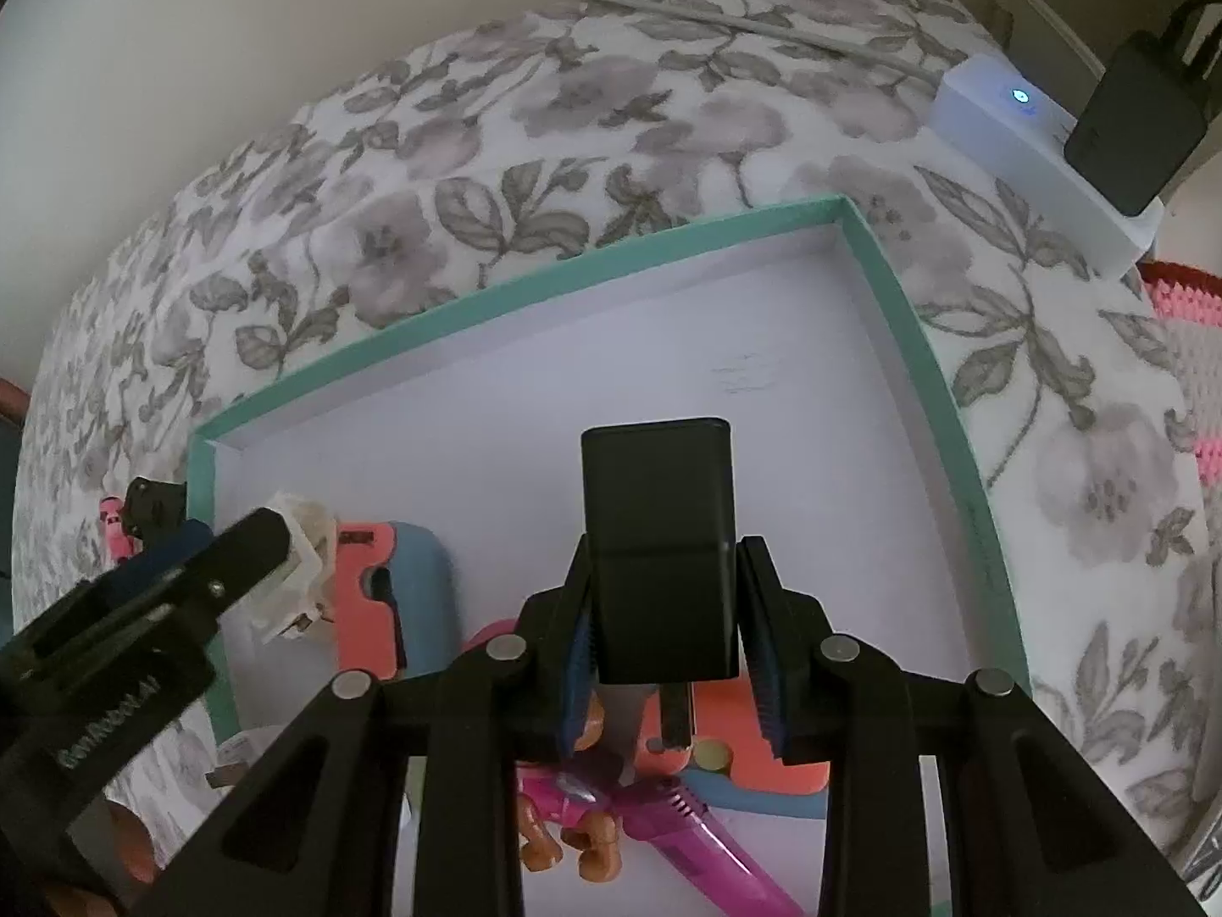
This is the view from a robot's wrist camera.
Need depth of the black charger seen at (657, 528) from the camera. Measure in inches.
3.7
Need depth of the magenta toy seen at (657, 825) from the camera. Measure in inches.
4.1
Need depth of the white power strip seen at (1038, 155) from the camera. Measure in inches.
6.0
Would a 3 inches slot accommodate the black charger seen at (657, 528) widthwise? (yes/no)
Yes.
